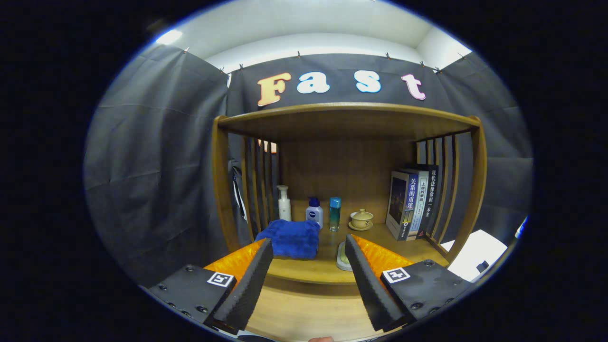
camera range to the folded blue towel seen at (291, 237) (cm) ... 39.3
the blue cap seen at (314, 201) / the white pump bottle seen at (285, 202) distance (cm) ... 10.7
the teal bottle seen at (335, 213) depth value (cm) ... 53.3
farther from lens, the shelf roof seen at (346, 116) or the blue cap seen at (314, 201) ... blue cap
